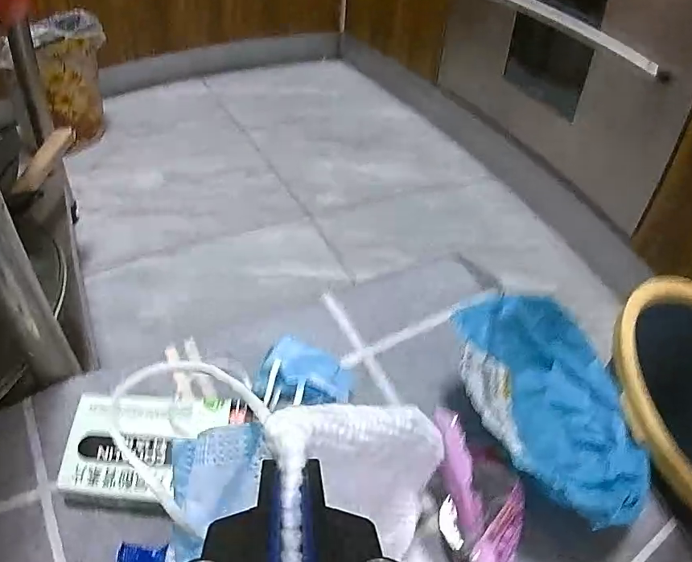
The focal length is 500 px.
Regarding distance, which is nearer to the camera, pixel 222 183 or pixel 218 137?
pixel 222 183

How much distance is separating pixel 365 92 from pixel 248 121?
0.368 m

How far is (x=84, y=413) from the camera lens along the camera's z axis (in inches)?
11.15

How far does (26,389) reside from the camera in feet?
1.057

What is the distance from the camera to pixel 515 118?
3.049 feet

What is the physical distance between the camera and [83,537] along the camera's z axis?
238mm

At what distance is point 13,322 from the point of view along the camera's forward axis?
26.7 centimetres

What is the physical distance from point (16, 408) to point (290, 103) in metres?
1.079

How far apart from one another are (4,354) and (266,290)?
1.411 feet

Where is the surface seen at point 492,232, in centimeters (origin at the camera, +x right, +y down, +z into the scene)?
(27.3, -9.5, 89.4)

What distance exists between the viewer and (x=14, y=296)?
10.18 inches

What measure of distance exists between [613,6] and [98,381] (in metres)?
0.866

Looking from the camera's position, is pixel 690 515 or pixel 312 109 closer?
pixel 690 515

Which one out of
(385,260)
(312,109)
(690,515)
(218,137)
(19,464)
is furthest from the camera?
(312,109)

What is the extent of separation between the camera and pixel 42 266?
1.351 ft

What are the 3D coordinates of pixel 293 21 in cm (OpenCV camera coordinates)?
(-13.2, -78.5, 133.4)

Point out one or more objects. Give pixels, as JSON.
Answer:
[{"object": "white cloth", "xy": [365, 454]}]

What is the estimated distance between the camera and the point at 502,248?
0.864 m
